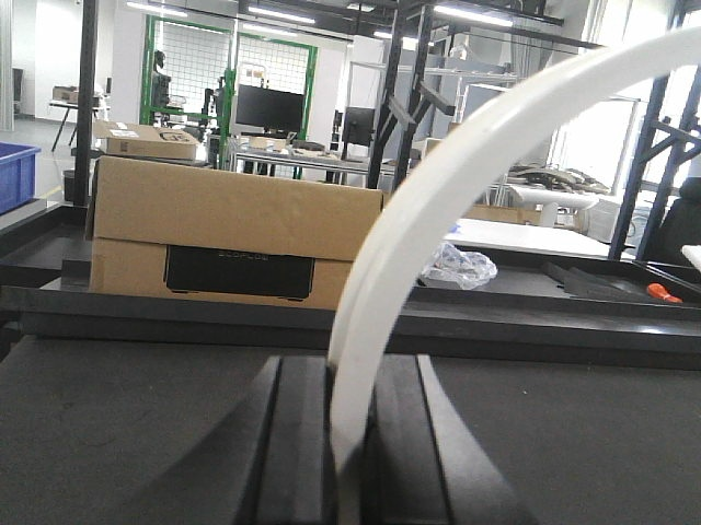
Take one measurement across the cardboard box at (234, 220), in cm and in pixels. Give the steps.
True span ≈ 20.7 cm
Edges: (224, 300), (240, 174)
Span in pixels = √((240 − 224)² + (300 − 174)²) = 127 px
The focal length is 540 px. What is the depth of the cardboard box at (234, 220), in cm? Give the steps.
Depth = focal length × true span ÷ span in pixels = 540 × 20.7 ÷ 127 = 88.0 cm
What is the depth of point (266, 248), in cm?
88.2
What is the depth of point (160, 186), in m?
0.830
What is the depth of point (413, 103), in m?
1.757
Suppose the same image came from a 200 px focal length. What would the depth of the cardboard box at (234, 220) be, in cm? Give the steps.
Depth = focal length × true span ÷ span in pixels = 200 × 20.7 ÷ 127 = 32.6 cm
